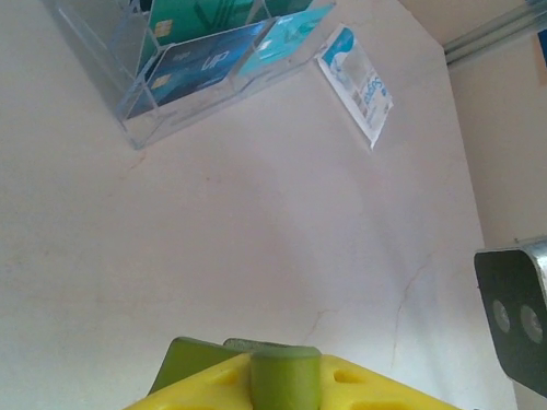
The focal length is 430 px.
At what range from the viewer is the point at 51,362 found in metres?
0.173

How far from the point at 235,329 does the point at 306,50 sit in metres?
0.258

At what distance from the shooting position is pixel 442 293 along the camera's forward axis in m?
0.471

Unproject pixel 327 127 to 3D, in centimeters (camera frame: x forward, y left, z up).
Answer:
(38.3, -4.8, 6.9)

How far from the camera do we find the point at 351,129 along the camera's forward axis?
414mm

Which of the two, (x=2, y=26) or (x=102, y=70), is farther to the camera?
(x=102, y=70)

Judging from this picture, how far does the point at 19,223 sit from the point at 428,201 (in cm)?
43.7

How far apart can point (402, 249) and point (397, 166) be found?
0.098 metres

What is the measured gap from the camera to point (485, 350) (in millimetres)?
521

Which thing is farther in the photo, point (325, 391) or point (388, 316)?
point (388, 316)

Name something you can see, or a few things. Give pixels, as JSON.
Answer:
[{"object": "clear tiered stand", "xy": [184, 117]}]

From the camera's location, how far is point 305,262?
12.19 inches

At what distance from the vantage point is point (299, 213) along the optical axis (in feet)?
1.048

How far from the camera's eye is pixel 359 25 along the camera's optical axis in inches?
19.43

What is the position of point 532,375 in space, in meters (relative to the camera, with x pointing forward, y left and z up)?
(0.115, -0.071, -0.047)

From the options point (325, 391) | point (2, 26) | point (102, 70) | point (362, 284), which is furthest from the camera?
point (362, 284)

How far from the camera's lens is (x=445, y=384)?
1.385ft

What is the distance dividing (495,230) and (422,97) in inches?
10.69
